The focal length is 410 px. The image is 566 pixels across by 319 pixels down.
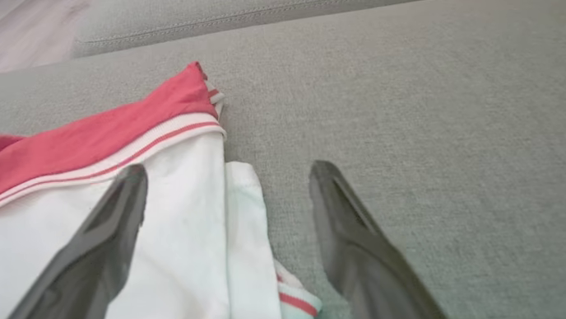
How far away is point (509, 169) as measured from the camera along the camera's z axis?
0.203m

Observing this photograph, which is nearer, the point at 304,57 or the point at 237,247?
the point at 237,247

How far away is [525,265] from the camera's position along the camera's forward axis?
0.549 feet

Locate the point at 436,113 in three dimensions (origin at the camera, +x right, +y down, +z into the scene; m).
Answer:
(0.084, -0.026, 0.238)

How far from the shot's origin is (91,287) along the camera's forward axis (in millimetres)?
70

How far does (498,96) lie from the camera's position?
24.7 centimetres

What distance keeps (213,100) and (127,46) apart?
1.153 feet

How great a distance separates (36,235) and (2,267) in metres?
0.018

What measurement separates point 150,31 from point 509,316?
515 millimetres

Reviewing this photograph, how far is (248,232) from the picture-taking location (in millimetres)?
170

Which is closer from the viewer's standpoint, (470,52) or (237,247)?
(237,247)

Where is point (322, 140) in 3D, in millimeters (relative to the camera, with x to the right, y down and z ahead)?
(21, -10, 226)

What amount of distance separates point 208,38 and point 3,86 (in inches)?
7.61

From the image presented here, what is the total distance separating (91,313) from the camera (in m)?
0.068

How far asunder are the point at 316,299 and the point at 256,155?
0.089m

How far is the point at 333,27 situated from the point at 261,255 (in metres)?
0.252

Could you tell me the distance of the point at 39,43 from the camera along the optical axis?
152.1 cm

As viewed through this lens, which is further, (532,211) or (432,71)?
(432,71)

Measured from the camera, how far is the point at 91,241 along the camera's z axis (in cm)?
7.7

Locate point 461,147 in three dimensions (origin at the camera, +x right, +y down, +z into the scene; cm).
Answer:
(8.8, -0.6, 21.5)

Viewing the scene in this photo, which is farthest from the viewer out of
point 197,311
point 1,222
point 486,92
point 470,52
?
point 470,52

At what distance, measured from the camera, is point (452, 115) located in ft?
0.774

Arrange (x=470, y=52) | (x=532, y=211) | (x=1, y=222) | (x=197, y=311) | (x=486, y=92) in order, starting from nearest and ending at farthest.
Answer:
(x=197, y=311), (x=1, y=222), (x=532, y=211), (x=486, y=92), (x=470, y=52)
